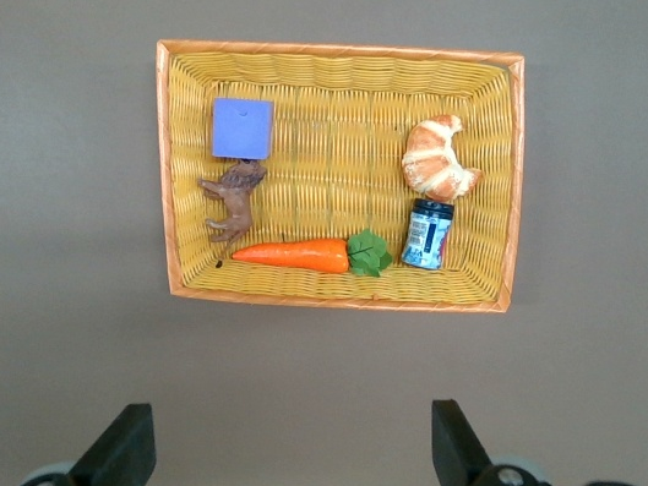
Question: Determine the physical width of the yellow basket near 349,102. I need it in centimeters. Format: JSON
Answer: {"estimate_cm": 39.6}

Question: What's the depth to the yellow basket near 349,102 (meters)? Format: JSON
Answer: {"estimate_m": 0.562}

